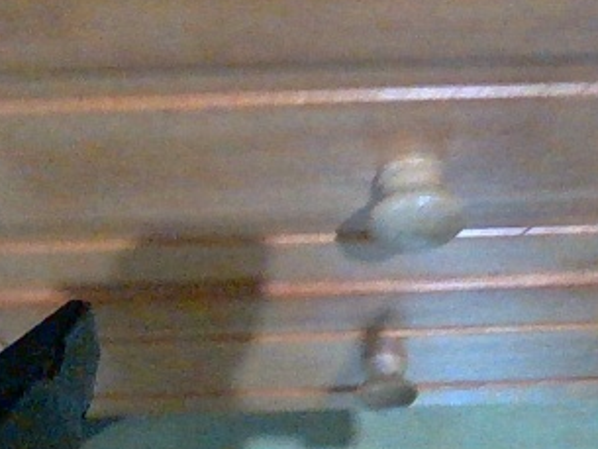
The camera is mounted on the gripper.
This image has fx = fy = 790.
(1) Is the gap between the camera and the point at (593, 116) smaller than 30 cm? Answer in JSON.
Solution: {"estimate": true}
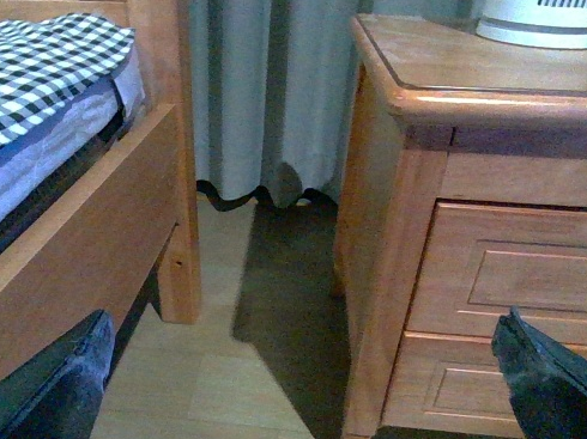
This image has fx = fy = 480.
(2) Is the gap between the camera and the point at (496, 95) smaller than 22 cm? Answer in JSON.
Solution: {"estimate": false}
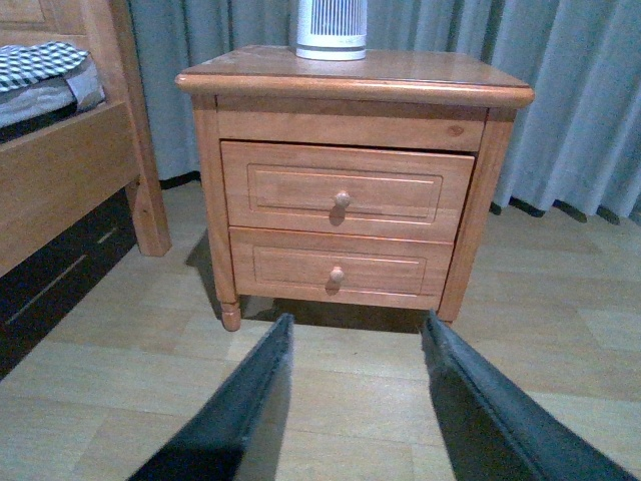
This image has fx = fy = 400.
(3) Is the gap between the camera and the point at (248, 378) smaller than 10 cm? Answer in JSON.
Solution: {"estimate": true}
